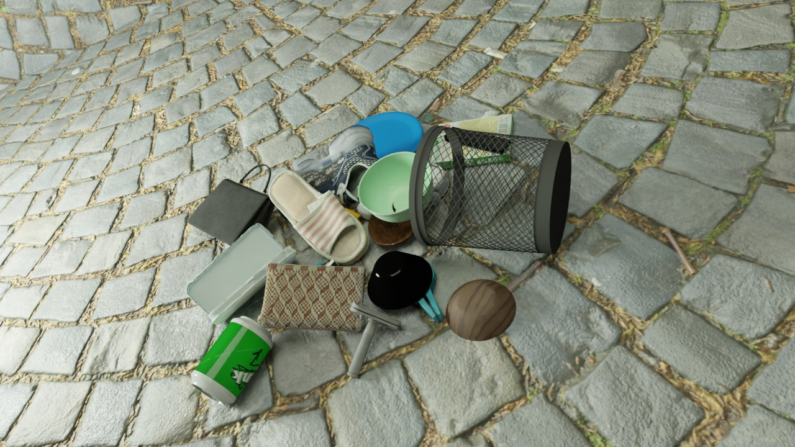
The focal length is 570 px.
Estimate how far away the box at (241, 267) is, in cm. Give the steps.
Edges: (200, 307), (276, 240)
Actual size parallel to the image plane ≈ 19.9 cm
Size in pixels = √((276 - 200)² + (307 - 240)²) = 101 px
Depth = focal length × actual size / size in pixels = 570 × 19.9 / 101 = 112.3 cm
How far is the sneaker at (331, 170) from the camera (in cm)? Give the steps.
Edges: (356, 125), (321, 193)
Actual size parallel to the image plane ≈ 16.3 cm
Size in pixels = √((356 - 321)² + (193 - 125)²) = 76 px
Depth = focal length × actual size / size in pixels = 570 × 16.3 / 76 = 122.2 cm
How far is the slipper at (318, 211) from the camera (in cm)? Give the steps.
Edges: (278, 173), (359, 259)
Actual size parallel to the image plane ≈ 23.7 cm
Size in pixels = √((359 - 278)² + (259 - 173)²) = 118 px
Depth = focal length × actual size / size in pixels = 570 × 23.7 / 118 = 114.5 cm
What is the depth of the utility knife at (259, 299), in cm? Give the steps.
Edges: (238, 313), (318, 262)
Actual size parallel to the image plane ≈ 18.8 cm
Size in pixels = √((318 - 238)² + (313 - 262)²) = 95 px
Depth = focal length × actual size / size in pixels = 570 × 18.8 / 95 = 112.8 cm
